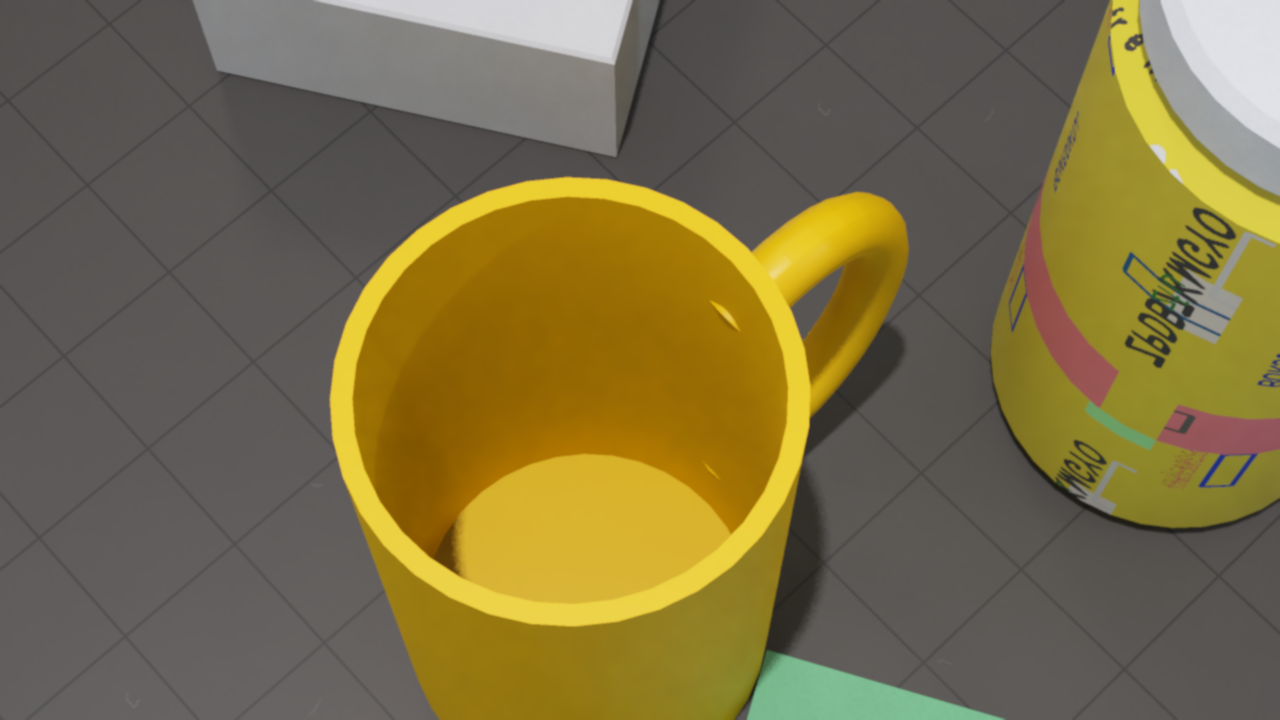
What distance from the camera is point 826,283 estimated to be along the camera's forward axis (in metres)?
0.444

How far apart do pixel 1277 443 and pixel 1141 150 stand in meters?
0.082

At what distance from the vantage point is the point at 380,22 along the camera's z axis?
1.395 ft

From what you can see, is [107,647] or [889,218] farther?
[107,647]

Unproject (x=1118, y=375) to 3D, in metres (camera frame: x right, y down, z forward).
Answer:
(0.077, 0.002, 0.371)

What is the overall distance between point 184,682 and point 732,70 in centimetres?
16.1

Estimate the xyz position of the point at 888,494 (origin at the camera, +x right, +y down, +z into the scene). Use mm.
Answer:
(46, 25, 428)

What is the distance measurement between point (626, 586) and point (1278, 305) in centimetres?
13.9

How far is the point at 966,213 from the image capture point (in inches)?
17.69

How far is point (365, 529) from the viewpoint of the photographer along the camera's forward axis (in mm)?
318

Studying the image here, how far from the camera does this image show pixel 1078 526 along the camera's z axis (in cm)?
42.6

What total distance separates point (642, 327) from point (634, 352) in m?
0.012

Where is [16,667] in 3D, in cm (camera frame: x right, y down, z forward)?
(-11.3, 5.6, 41.6)

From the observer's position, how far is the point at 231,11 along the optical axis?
1.429 feet

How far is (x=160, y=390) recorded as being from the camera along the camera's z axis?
436 mm

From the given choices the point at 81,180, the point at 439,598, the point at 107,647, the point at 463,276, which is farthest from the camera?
the point at 81,180

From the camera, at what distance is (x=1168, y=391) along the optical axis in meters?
0.365

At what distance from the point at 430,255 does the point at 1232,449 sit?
0.142 m

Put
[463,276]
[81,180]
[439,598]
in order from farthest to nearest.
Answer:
[81,180]
[463,276]
[439,598]

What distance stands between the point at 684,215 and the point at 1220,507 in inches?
5.40

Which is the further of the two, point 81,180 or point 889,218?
point 81,180

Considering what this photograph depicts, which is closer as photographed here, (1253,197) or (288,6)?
(1253,197)

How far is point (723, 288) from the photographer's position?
33.2cm
